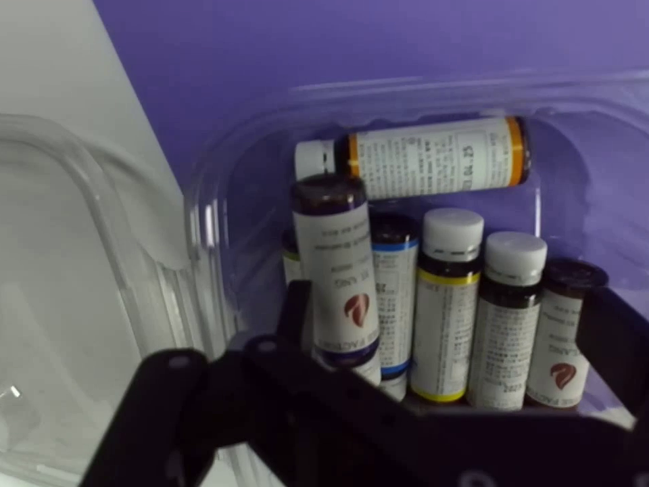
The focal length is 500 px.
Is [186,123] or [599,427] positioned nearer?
[599,427]

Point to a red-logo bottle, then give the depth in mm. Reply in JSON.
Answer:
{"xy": [335, 270], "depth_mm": 151}

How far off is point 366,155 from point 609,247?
4.28 inches

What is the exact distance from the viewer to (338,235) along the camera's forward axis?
147mm

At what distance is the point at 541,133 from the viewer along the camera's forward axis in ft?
0.576

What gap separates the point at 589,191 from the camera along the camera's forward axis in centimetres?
18.2

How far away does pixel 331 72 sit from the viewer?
0.175m

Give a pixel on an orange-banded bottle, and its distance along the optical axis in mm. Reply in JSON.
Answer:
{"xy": [437, 159], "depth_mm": 156}

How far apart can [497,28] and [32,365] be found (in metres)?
0.246

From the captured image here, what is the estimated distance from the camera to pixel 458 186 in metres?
0.161

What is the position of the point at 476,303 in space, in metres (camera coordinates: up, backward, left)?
(-0.023, -0.184, -0.057)

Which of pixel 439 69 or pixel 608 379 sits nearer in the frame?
pixel 608 379

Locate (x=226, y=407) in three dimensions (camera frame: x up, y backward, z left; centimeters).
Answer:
(-3.7, -11.3, 2.2)

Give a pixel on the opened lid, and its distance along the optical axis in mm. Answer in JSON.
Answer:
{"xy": [21, 270], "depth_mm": 222}

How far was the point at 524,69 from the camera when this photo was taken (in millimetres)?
168

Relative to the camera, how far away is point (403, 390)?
205mm

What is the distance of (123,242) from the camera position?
0.693 ft

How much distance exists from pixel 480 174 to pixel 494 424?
0.089m

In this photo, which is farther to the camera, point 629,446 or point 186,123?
point 186,123

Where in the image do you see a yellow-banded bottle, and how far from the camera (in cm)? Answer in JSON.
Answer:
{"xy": [448, 331], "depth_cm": 18.2}

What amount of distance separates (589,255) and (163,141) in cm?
17.2
